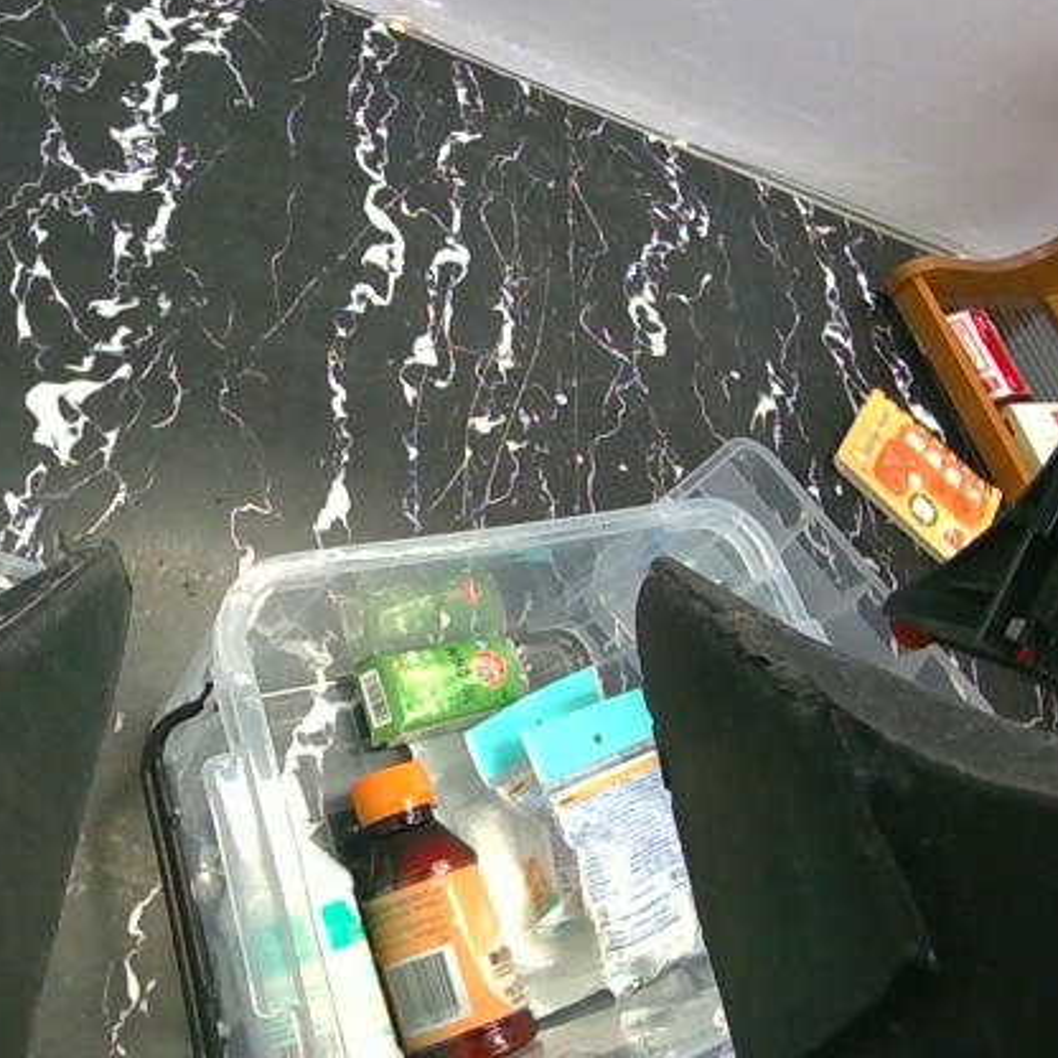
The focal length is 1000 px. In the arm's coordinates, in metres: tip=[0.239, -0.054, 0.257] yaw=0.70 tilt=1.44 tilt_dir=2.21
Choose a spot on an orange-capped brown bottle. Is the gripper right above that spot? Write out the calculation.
Orange-capped brown bottle: at (420, 906)
Where the gripper would land: (104, 858)
Offset right in the picture ~ 0.101 m
Offset up in the picture ~ -0.016 m
Picture right, in the arm's axes = (cos(yaw), sin(yaw)) = (cos(0.70), sin(0.70)) = (0.765, 0.644)
Picture up, in the arm's axes = (-sin(yaw), cos(yaw)) = (-0.644, 0.765)
Move = offset right * picture right + offset up * picture up = 0.101 * (0.765, 0.644) + (-0.016) * (-0.644, 0.765) = (0.088, 0.053) m
Goal = tip + move = (0.239, -0.054) + (0.088, 0.053) = (0.327, -0.001) m
Distance to move = sqrt(0.088**2 + 0.053**2) = 0.103 m
Lined up (within 0.02 m)? 0.103 >= 0.02, so no
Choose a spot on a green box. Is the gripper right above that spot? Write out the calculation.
Green box: at (446, 682)
Where the gripper would land: (104, 858)
Offset right in the picture ~ 0.119 m
Offset up in the picture ~ 0.070 m
Picture right, in the arm's axes = (cos(yaw), sin(yaw)) = (cos(0.70), sin(0.70)) = (0.765, 0.644)
Picture up, in the arm's axes = (-sin(yaw), cos(yaw)) = (-0.644, 0.765)
Move = offset right * picture right + offset up * picture up = 0.119 * (0.765, 0.644) + 0.070 * (-0.644, 0.765) = (0.046, 0.130) m
Goal = tip + move = (0.239, -0.054) + (0.046, 0.130) = (0.285, 0.076) m
Distance to move = sqrt(0.046**2 + 0.130**2) = 0.138 m
Lined up (within 0.02 m)? 0.138 >= 0.02, so no
